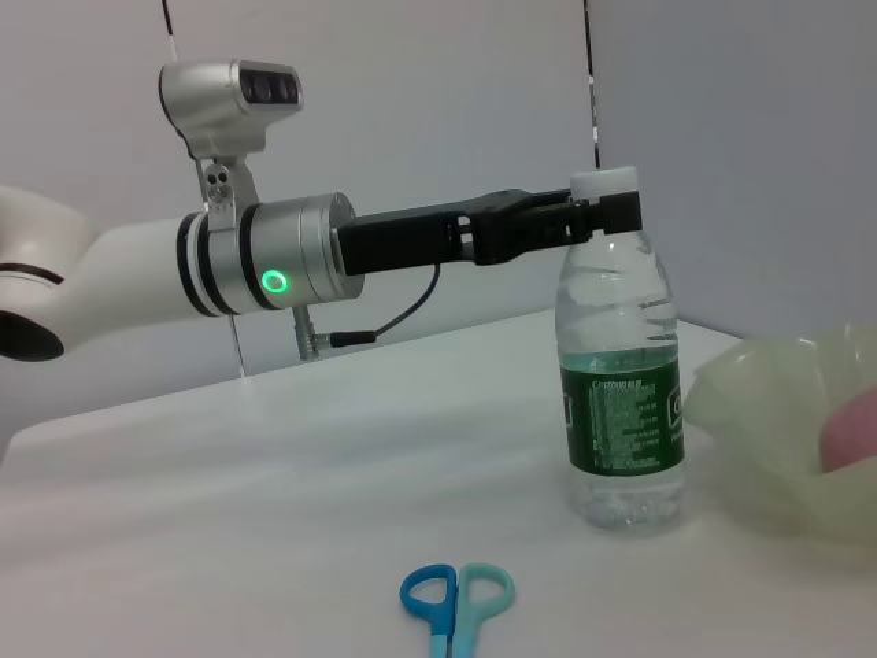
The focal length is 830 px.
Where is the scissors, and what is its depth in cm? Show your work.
Pixel: (455, 620)
Edge pixels: (407, 610), (503, 610)
Apparent span = 503 - 407 = 96 px
Real span ≈ 4.3 cm
Distance from the camera = focal length · real span / apparent span = 830 · 4.3 / 96 = 37.2 cm
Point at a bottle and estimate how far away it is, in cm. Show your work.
Pixel: (613, 314)
Edge pixels: (610, 234), (627, 528)
Apparent span = √((627 - 610)² + (528 - 234)²) = 294 px
Real span ≈ 14.8 cm
Distance from the camera = focal length · real span / apparent span = 830 · 14.8 / 294 = 41.8 cm
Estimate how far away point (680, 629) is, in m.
0.341
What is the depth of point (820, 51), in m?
0.576
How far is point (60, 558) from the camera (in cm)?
47.3
